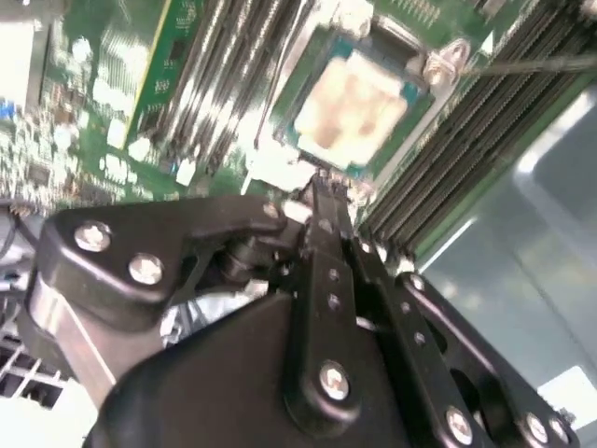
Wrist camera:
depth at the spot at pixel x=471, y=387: 9.6 centimetres
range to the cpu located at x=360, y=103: 17.1 centimetres
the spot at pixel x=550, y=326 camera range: 14.3 centimetres
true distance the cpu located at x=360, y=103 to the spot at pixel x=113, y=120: 12.3 centimetres
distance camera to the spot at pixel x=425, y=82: 16.9 centimetres
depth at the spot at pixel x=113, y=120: 18.5 centimetres
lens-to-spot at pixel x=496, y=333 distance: 16.3 centimetres
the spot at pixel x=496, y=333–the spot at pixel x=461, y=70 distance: 12.0 centimetres
